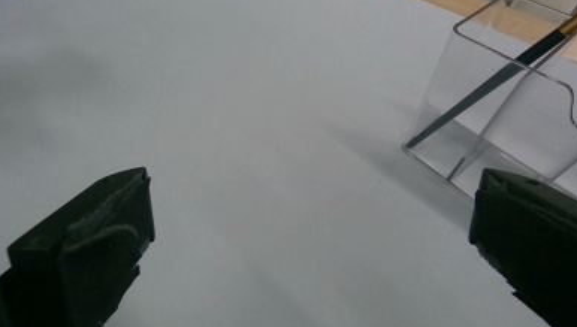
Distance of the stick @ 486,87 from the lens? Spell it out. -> Eighteen centimetres
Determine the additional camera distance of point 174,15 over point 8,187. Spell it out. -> Thirteen centimetres
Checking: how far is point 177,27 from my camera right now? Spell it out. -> Thirty-six centimetres
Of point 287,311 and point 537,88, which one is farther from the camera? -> Point 287,311
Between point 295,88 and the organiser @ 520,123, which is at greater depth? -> Point 295,88
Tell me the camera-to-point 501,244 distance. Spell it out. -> Eight centimetres
